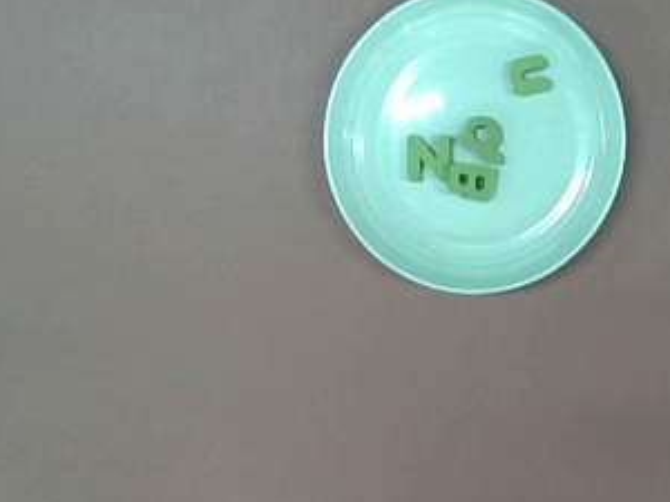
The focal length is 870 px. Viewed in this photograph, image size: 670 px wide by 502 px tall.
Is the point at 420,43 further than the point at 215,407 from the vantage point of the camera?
No

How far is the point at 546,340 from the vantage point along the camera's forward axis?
0.602 meters

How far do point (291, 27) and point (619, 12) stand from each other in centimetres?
22.1

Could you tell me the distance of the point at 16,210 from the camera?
0.670 meters

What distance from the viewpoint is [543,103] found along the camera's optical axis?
0.580 meters

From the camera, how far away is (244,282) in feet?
2.108

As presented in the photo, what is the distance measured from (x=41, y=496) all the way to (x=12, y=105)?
11.56 inches

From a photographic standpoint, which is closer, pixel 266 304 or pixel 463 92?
pixel 463 92

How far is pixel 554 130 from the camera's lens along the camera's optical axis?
580mm

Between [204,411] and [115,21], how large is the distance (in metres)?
0.282

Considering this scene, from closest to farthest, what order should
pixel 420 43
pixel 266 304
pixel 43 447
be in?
1. pixel 420 43
2. pixel 266 304
3. pixel 43 447

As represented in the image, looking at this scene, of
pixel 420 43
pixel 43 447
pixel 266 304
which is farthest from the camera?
pixel 43 447

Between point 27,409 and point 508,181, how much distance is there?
0.400 meters

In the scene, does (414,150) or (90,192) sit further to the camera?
(90,192)

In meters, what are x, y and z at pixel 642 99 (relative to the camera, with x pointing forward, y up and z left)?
(0.573, 0.103, -0.207)

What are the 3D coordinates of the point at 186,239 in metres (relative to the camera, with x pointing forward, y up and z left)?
(0.647, 0.006, 0.104)

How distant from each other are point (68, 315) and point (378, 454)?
0.251 m

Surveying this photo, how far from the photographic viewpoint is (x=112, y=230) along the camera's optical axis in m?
0.658

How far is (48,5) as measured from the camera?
2.128 feet

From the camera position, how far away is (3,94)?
0.662 m

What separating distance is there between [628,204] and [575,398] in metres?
0.143

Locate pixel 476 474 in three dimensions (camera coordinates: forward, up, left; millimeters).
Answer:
(622, -165, -105)

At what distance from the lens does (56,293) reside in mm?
671
